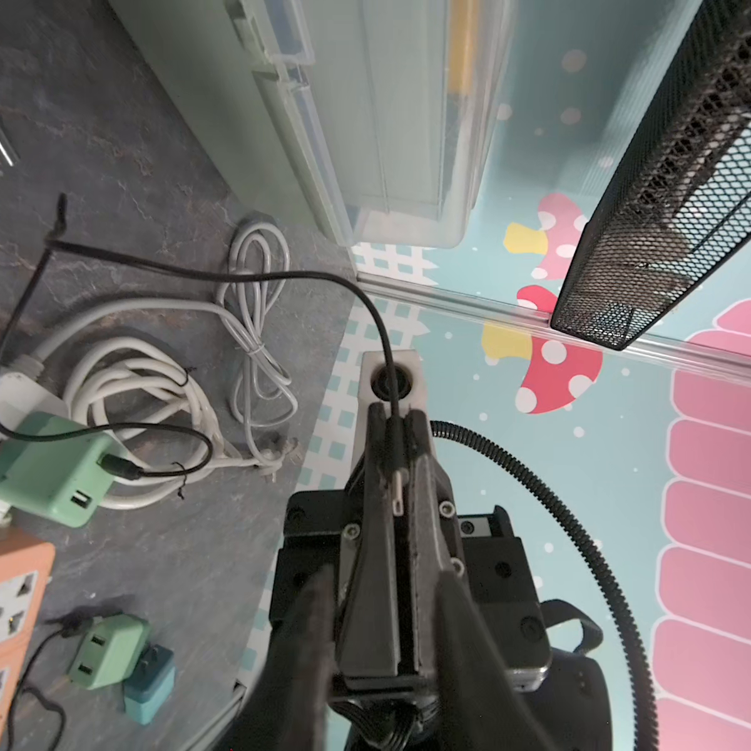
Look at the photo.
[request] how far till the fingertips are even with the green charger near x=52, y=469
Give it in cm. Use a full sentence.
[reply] Only counting the approach direction, the green charger near x=52, y=469 is forward of the fingertip plane by 9.2 centimeters.
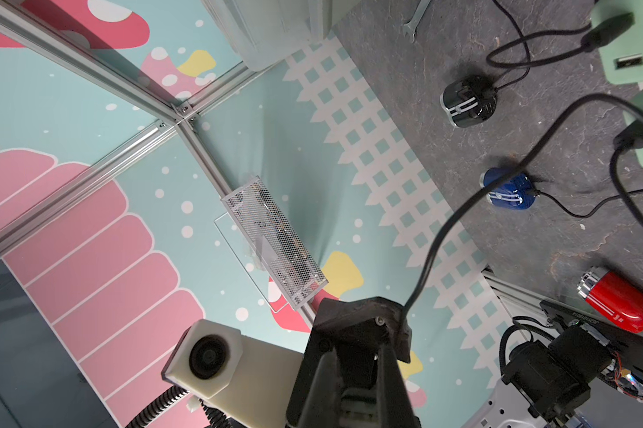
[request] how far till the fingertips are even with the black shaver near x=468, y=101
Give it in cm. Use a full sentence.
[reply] Only counting the approach direction, the black shaver near x=468, y=101 is forward of the fingertip plane by 30.3 centimeters.
